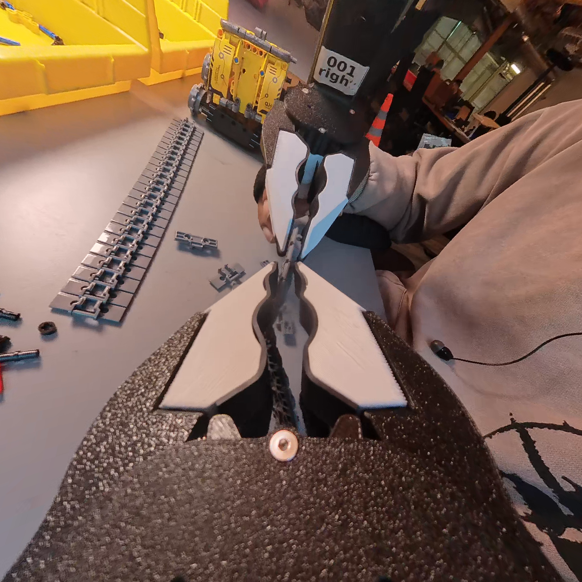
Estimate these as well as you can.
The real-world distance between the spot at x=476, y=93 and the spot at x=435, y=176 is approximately 263.0 in.
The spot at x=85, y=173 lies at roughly 8.5 in from the camera.
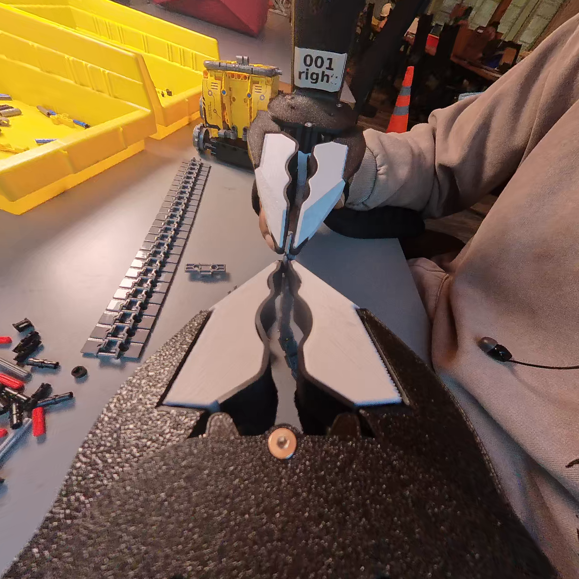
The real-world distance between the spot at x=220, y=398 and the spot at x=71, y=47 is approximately 18.1 in.
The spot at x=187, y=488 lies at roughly 1.8 in from the camera.
